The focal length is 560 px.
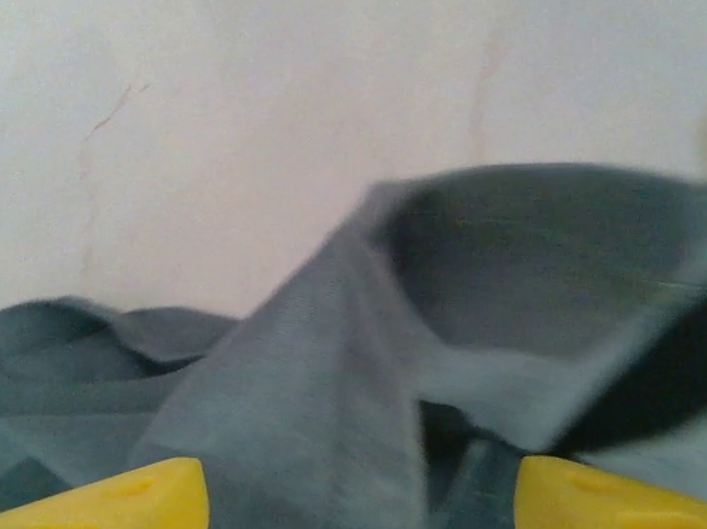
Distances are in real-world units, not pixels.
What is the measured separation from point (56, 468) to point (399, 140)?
274 mm

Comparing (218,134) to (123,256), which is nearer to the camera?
(123,256)

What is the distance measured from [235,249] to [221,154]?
0.072 m

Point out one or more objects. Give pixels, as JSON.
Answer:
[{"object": "t-shirt", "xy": [323, 407]}]

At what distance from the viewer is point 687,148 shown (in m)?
0.379

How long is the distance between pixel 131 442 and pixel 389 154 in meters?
0.238

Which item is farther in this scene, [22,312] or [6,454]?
[22,312]

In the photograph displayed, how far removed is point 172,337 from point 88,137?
0.560 ft

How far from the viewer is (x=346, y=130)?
1.253ft

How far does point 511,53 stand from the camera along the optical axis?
413 mm

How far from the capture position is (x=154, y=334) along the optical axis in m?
0.293

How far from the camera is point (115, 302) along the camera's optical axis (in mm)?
329

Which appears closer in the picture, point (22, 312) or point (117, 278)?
point (22, 312)

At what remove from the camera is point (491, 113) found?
15.34 inches

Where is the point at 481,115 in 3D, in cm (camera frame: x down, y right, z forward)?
(-10.2, 8.8, 38.8)

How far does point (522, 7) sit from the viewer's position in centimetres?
43.2

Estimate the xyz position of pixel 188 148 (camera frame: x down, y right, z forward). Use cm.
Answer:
(-7.7, -11.0, 37.5)

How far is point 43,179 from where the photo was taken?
364 mm
